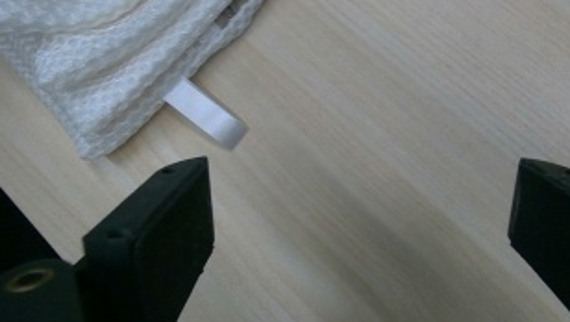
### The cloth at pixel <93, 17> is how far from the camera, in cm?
~14.5 cm.

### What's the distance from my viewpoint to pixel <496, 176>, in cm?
~12.7 cm.

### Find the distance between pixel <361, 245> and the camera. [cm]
~13.5 cm.

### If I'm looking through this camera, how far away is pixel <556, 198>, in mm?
~75 mm.

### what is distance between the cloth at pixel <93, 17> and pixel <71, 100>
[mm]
~30 mm.

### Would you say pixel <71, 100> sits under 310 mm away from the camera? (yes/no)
Yes.

